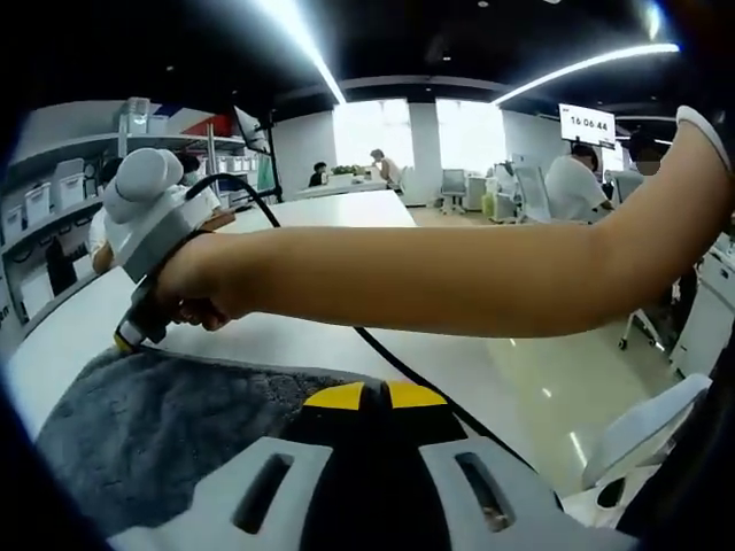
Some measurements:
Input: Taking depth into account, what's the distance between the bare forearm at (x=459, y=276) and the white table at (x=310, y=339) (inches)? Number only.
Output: 4.6
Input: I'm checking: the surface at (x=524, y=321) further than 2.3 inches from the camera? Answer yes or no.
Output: yes
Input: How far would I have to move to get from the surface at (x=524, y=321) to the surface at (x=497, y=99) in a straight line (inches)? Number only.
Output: 256.9
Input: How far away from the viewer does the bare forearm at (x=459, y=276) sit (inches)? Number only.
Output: 4.1
